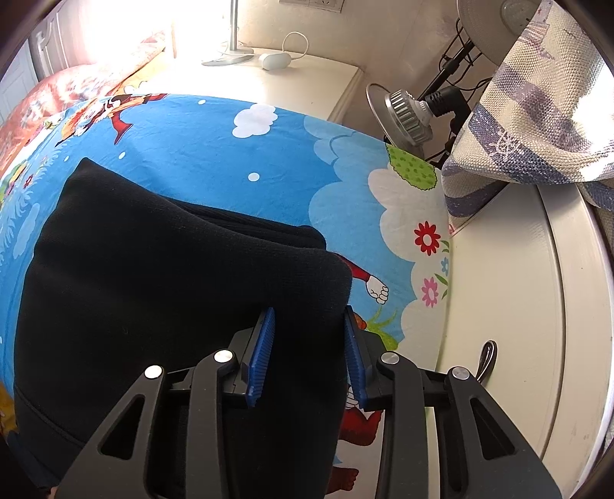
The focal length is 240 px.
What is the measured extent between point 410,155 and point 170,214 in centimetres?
31.3

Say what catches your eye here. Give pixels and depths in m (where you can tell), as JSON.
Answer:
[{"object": "white cabinet", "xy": [518, 307]}, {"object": "white nightstand", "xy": [307, 76], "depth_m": 0.417}, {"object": "cartoon-print blue bedsheet", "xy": [215, 153], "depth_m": 0.247}, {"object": "woven striped cloth", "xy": [537, 115]}]

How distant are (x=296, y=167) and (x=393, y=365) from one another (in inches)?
9.12

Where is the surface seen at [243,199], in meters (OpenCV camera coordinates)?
(-0.065, -0.055, 0.227)

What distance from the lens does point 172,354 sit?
98 millimetres

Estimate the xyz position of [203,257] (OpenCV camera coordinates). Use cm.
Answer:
(-5.2, 0.1, 11.0)

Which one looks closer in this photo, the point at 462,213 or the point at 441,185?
the point at 462,213

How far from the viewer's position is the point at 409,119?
12.91 inches

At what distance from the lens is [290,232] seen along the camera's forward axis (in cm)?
15.1

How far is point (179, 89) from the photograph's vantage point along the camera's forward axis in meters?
0.36

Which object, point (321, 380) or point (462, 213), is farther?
point (462, 213)

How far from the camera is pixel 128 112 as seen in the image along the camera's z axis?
27.0cm

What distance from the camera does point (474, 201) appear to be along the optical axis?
0.20 m

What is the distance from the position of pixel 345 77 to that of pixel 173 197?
0.48 metres

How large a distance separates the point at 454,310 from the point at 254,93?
1.536ft

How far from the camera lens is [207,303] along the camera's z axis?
4.16 inches

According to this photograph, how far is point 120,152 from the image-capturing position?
23.3 cm
